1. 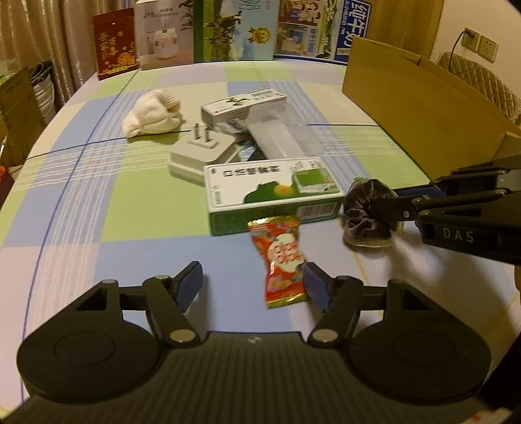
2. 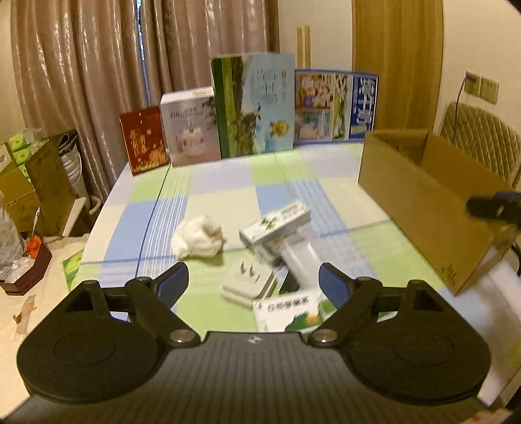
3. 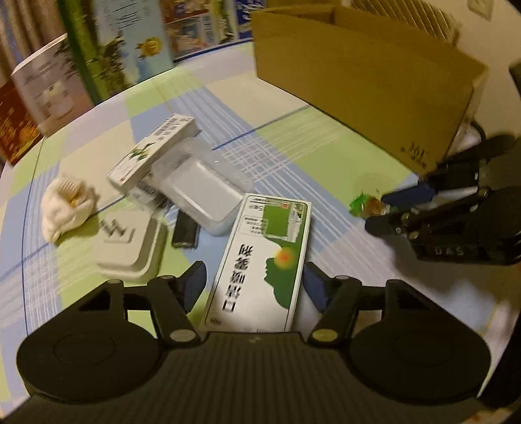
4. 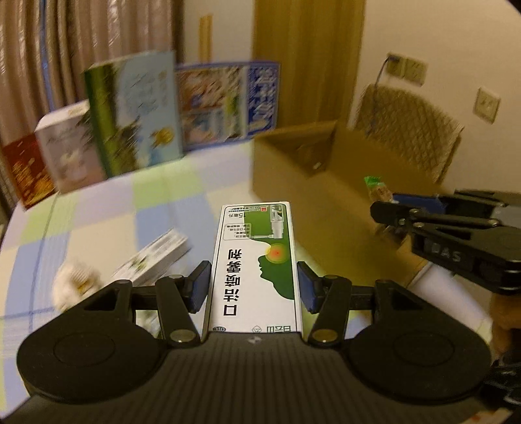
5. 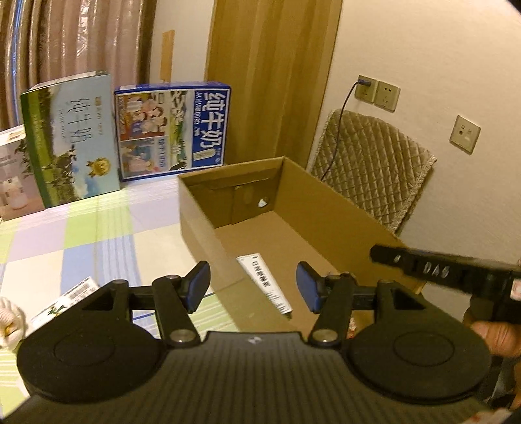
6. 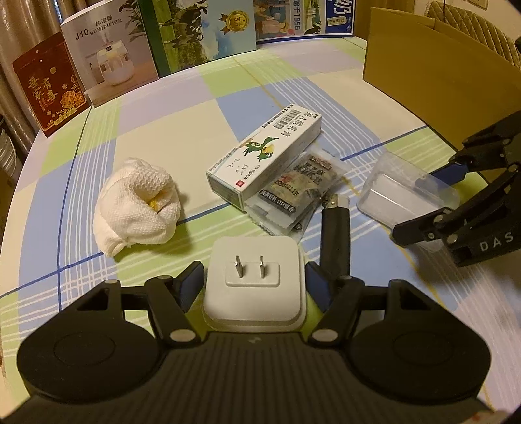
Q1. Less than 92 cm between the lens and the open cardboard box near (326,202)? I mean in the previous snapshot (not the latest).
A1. yep

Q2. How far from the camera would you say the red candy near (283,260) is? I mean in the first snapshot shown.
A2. 17.0 cm

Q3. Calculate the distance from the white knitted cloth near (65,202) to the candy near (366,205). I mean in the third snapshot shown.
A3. 29.1 cm

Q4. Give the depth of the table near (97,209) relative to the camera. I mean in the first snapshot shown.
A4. 21.0 cm

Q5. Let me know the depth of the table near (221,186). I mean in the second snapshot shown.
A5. 53.9 cm

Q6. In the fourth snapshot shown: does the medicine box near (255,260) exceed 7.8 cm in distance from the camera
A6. yep

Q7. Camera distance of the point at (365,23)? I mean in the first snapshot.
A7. 49.7 cm

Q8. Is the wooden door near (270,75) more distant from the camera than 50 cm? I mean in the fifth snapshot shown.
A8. yep

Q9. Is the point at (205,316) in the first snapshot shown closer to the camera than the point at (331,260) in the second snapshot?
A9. yep

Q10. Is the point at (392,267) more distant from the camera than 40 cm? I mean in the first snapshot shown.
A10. nope

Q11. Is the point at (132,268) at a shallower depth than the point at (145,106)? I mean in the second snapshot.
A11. yep

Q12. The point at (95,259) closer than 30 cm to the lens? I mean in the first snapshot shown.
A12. yep

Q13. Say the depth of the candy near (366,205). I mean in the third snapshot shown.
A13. 20.1 cm

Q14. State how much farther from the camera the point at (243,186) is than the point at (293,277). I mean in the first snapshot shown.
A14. 3.2 cm

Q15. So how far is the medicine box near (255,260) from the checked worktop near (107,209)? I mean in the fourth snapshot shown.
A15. 41.8 cm

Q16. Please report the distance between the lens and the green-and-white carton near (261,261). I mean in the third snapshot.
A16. 16.2 cm

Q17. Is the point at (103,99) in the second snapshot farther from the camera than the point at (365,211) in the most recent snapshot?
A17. yep

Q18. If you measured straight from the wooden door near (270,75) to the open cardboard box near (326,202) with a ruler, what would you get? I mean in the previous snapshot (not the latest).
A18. 51.1 cm

